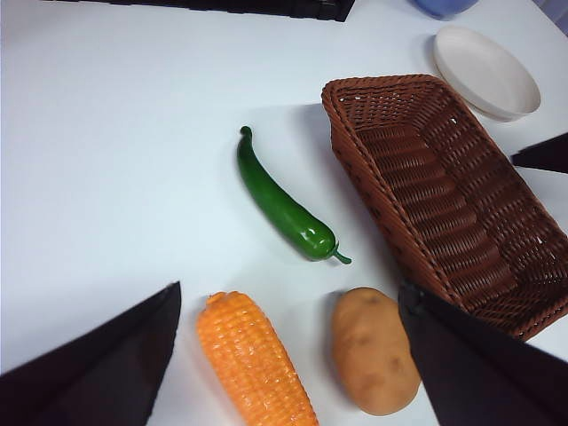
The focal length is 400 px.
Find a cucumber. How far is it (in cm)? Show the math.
Position in the image: (280, 202)
Edge pixels: (237, 147), (327, 259)
Size in the image = sqrt((327 - 237)^2 + (259 - 147)^2) = 144 px
Real size: about 14.2 cm
Distance from the camera = focal length * real size / size in the image = 400 * 14.2 / 144 = 39.4 cm
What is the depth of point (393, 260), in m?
0.408
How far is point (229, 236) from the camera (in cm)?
36.1
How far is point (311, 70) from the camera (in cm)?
52.9
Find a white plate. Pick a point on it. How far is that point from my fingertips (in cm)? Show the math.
Where the fingertips would meet: pixel (290, 295), depth: about 13.3 cm
White plate: pixel (485, 72), depth: about 69.8 cm
Ahead = object depth - fingertip depth = 69.8 - 13.3 = 56.5 cm
Right of the fingertips: about 33.6 cm
Down from the fingertips: about -27.1 cm
Total distance = sqrt(ahead^2 + right^2 + down^2) = sqrt(56.5^2 + 33.6^2 + (-27.1)^2) = 71.1 cm
